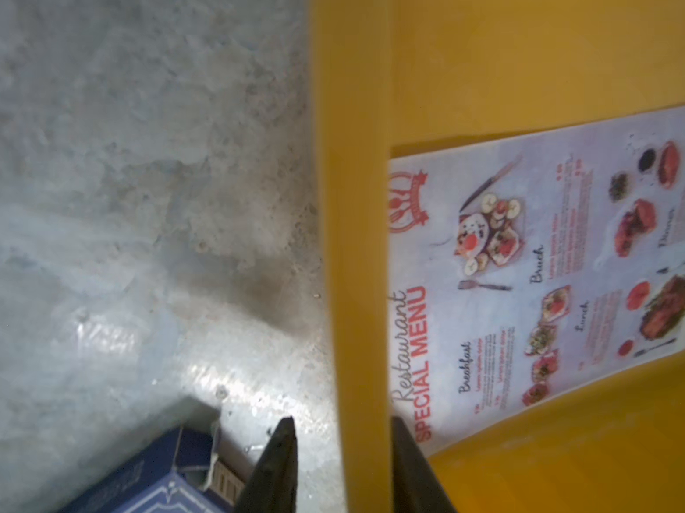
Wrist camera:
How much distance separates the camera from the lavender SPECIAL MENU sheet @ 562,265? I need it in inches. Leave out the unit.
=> 5.7
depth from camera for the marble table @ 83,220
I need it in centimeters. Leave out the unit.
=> 8.9
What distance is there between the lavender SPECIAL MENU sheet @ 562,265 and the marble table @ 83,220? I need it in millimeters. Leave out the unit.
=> 195
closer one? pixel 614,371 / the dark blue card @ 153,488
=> dark blue card @ 153,488
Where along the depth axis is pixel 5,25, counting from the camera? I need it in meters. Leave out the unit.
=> 0.073
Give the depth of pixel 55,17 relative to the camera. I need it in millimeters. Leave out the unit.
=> 75
